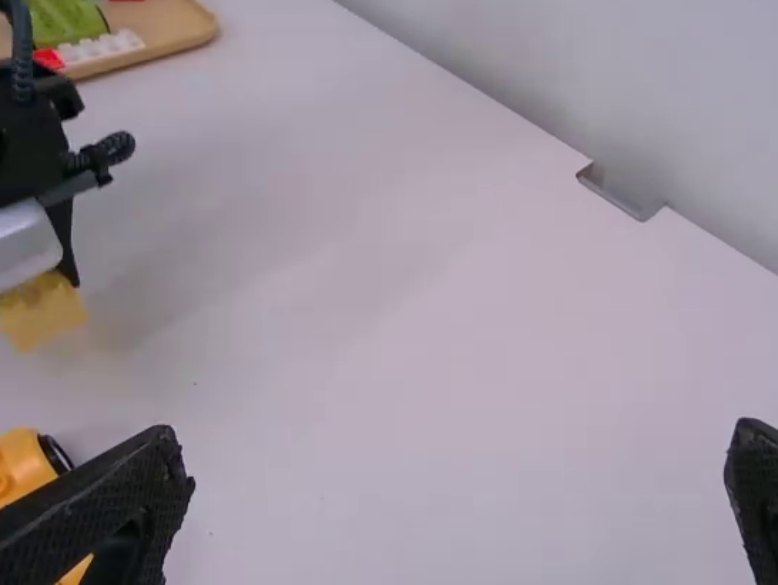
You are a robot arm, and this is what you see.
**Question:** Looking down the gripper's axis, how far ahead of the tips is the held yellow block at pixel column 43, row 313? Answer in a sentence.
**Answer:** The held yellow block at pixel column 43, row 313 is 15.2 centimeters ahead.

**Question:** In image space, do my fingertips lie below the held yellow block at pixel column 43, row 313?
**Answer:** Yes.

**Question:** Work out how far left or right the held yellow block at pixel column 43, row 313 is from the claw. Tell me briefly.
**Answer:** About 19.5 centimeters to the left.

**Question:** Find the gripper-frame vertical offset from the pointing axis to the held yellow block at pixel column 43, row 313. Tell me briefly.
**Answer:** Move 6.9 centimeters down.

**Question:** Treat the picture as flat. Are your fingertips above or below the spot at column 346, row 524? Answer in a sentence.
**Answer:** The fingertips appear above the spot at column 346, row 524 in the picture.

